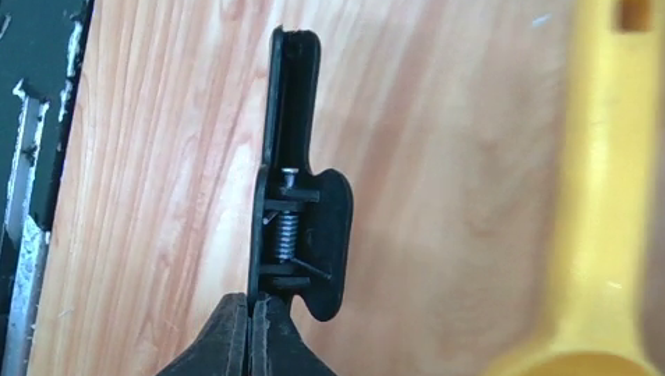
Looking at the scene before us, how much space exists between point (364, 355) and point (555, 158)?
0.100 meters

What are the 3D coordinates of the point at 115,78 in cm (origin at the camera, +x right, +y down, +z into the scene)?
(-8.8, -4.4, 23.5)

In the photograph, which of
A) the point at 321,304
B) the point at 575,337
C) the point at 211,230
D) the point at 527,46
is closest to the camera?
the point at 321,304

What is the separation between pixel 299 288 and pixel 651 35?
0.414 ft

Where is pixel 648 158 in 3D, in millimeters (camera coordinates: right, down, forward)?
(89, -8, 186)

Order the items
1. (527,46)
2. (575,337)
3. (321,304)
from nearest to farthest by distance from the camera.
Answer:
(321,304) → (575,337) → (527,46)

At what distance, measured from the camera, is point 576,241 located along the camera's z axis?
18.5 cm

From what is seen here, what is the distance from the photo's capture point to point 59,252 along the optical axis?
24.7 cm

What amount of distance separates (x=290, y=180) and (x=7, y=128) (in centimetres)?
16.3

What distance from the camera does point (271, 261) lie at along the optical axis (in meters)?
0.144

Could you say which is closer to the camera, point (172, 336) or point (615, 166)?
point (615, 166)

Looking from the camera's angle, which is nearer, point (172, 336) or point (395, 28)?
point (395, 28)

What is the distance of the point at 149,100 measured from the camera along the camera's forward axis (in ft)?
0.769

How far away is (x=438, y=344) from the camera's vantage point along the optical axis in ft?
0.757

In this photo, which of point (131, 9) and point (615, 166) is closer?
point (615, 166)

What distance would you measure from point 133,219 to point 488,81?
0.146 metres

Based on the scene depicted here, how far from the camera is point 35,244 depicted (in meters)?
0.247

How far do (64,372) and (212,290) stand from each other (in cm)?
8.5

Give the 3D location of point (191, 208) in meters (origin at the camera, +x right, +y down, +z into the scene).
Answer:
(-0.057, 0.008, 0.237)

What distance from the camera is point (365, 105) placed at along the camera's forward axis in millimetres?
224

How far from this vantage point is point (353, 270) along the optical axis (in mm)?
232

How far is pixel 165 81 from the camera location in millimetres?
233

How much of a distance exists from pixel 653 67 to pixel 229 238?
0.151 metres
